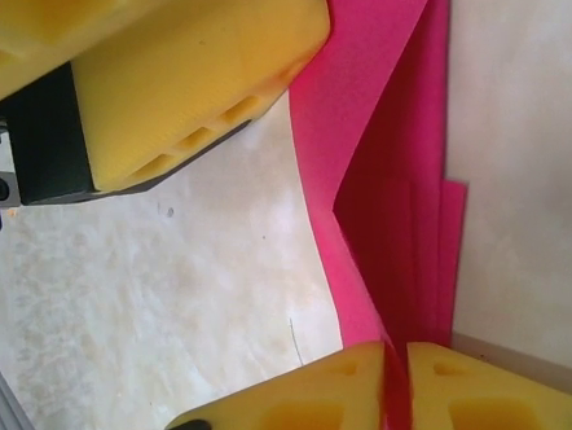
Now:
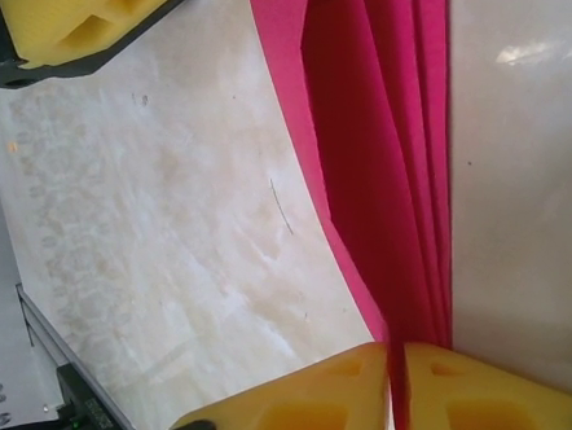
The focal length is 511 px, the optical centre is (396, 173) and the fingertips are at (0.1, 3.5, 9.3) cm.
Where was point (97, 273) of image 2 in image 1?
[84, 358]
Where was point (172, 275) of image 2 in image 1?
[169, 378]
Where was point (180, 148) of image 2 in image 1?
[200, 263]
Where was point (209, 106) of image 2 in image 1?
[236, 236]
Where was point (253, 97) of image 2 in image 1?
[283, 243]
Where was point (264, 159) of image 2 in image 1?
[286, 301]
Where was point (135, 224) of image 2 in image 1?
[136, 321]
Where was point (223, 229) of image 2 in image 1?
[233, 352]
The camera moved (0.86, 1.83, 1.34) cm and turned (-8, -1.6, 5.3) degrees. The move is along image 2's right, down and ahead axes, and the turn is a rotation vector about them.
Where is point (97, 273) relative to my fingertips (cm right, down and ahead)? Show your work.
Same point in image 1: (84, 358)
Lens distortion: small
With the camera's turn undone = (84, 358) rotated by (8, 1.6, -5.3) degrees = (130, 304)
Shift in x = 130 − 97 = 33 px
Pixels from centre = 130 − 396 = -266 px
Depth = (focal length × move right − pixels from centre × move ahead) / shift = (511 × 0.86 − (-266) × 1.34) / 33 = (439.46 − (-356.44)) / 33 = 795.9 / 33 = 24.1 cm
Right of the camera ≈ -14.3 cm
Down from the camera ≈ 4.8 cm
From the fingertips = (right, down, depth) − fingertips = (-14.3, 4.8, 24.1) − (0.1, 3.5, 9.3) = (-14.4, 1.3, 14.8) cm
Would the fingertips close on that exact spot? no
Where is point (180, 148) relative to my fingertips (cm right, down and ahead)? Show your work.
Same point in image 1: (200, 263)
Lens distortion: small
With the camera's turn undone = (200, 263) rotated by (8, 1.6, -5.3) degrees = (225, 207)
Shift in y = 207 − 148 = 59 px
Pixels from centre = 207 − 173 = 34 px
Depth = (focal length × move down − pixels from centre × move ahead) / shift = (511 × 1.83 − 34 × 1.34) / 59 = (935.13 − 45.56) / 59 = 889.57 / 59 = 15.1 cm
Right of the camera = (x − centre x) × depth / focal length = (180 − 396) × 15.1 / 511 = -6.4 cm
Down from the camera = (y − centre y) × depth / focal length = (148 − 173) × 15.1 / 511 = -0.7 cm
From the fingertips = (right, down, depth) − fingertips = (-6.4, -0.7, 15.1) − (0.1, 3.5, 9.3) = (-6.5, -4.2, 5.8) cm
Would the fingertips close on that exact spot? no
